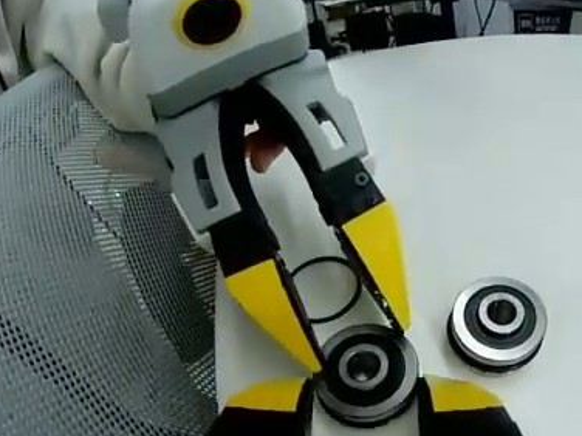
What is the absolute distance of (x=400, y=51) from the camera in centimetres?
49.4

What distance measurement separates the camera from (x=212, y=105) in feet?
0.476

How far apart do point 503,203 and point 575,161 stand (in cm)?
8.9

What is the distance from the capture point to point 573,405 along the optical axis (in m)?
0.078

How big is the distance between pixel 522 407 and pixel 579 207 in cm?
13.7

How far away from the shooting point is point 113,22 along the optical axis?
11.1cm

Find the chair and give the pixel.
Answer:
(13, 356)

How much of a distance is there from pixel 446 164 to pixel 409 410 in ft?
0.576

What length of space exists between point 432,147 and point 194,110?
0.185 metres

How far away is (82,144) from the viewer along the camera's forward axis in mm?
209

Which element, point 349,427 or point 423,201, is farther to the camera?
point 423,201

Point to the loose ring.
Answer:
(327, 289)

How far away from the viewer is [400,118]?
29.4 centimetres

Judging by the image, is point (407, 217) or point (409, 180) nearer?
point (407, 217)

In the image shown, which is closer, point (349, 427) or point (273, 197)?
point (349, 427)

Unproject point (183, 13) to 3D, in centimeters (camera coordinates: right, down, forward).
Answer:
(-4.3, -7.5, 10.0)

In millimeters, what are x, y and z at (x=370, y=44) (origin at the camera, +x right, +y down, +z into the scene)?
(814, -1961, 3223)

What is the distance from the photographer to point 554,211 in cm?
15.3

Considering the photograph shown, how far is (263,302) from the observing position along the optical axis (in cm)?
11.8
